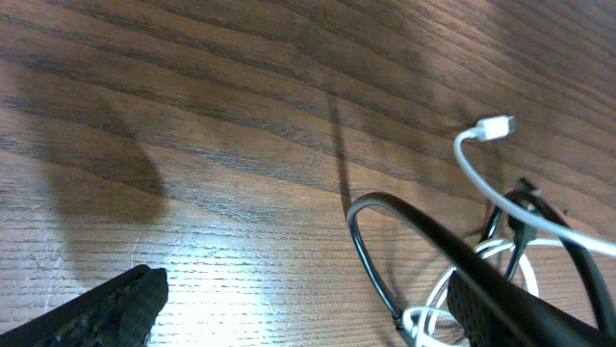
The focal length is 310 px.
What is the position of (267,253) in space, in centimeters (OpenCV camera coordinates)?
(-1.8, 3.3, 13.2)

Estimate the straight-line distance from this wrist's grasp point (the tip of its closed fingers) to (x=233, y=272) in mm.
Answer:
46

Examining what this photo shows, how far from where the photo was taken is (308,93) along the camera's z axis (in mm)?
122

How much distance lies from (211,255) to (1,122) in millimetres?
77

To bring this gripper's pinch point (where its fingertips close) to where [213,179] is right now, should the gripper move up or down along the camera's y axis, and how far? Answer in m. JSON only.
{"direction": "up", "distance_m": 0.032}

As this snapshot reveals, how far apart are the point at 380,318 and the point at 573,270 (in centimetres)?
16.4

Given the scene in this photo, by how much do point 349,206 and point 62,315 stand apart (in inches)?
4.14

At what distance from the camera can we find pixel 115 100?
100mm

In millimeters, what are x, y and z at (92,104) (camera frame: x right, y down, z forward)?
(-69, -22, 98)

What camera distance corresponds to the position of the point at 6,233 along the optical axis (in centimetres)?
9.8

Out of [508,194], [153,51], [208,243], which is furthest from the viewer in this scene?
[508,194]

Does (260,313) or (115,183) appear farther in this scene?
(260,313)

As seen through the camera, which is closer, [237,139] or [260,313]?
[237,139]

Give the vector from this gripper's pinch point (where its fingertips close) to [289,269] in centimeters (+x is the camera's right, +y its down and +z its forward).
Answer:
(-0.8, 0.8, 4.3)

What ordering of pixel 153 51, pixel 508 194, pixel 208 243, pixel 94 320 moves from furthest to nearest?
1. pixel 508 194
2. pixel 208 243
3. pixel 153 51
4. pixel 94 320

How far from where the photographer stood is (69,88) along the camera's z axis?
0.095 metres

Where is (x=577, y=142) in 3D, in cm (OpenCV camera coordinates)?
(16.4, -2.0, 19.1)

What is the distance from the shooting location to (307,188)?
132mm

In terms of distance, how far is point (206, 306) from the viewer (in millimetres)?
128

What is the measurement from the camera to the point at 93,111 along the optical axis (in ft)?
0.323

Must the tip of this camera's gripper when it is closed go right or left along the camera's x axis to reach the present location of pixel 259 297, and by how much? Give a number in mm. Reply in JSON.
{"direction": "left", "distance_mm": 21}

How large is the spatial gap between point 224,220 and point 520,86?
0.162 m

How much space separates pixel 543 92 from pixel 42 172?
22.8 centimetres

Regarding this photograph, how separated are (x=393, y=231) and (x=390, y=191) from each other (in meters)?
0.022

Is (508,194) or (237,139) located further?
(508,194)

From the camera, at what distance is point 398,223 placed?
0.155 meters

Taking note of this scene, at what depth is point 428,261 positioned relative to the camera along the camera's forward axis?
0.168 meters
